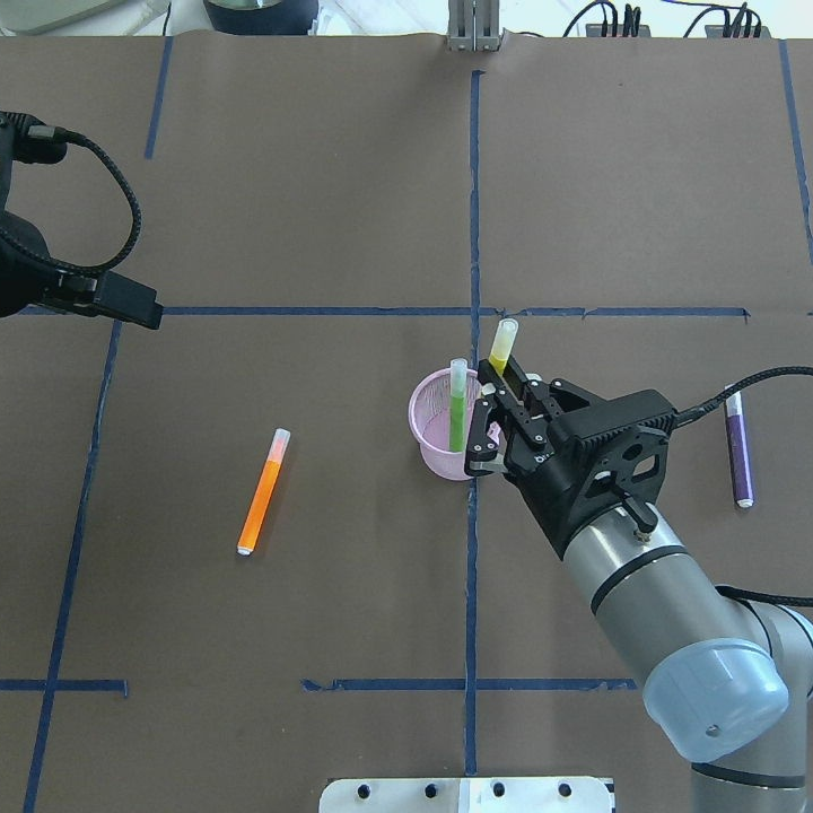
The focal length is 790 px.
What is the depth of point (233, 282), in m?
0.909
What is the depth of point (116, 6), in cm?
119.3
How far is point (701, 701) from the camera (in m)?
0.442
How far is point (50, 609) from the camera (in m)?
0.779
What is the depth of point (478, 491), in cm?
82.4
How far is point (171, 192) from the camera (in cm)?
94.6
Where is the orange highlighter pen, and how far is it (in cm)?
(281, 436), 83.5 cm
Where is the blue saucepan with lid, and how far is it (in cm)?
(232, 17), 110.4 cm
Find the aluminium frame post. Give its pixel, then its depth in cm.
(474, 26), 99.2 cm
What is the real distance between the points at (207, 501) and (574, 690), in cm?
41.7
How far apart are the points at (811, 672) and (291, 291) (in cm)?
65.4
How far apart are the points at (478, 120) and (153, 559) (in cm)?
63.7
